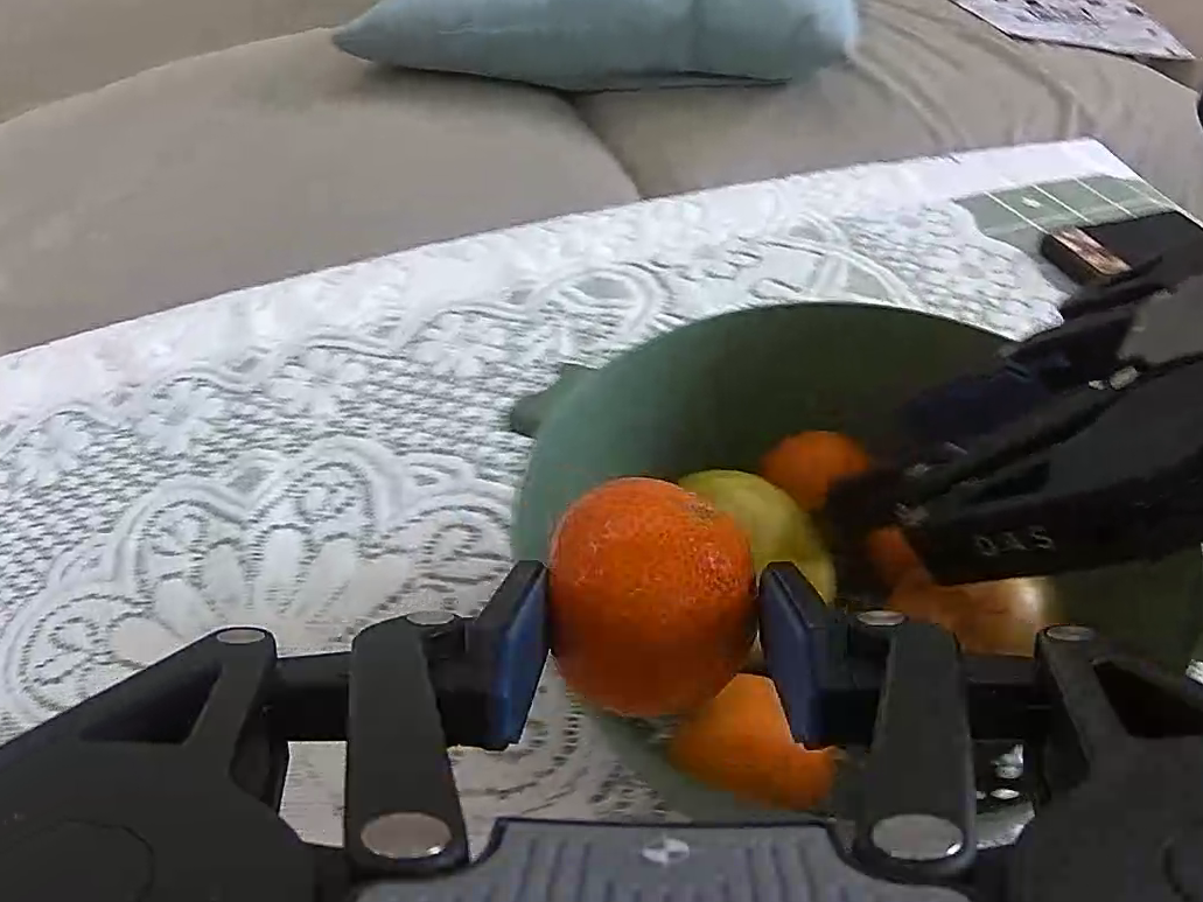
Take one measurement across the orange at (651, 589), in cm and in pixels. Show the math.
True size ≈ 4.1 cm
Edges: (646, 479), (657, 715)
Size in the image = √((657 − 646)² + (715 − 479)²) = 236 px
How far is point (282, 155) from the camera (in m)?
0.619
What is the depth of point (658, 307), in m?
0.456
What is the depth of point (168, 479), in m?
0.350
